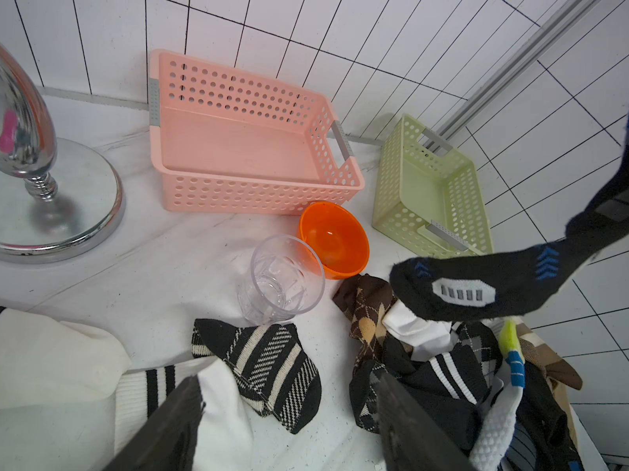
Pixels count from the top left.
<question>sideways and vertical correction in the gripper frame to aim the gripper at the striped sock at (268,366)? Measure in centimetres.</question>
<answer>Move the gripper 1.1 centimetres left and 15.4 centimetres down.</answer>
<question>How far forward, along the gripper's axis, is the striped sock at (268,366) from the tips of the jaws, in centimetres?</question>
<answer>13.0 centimetres more.</answer>
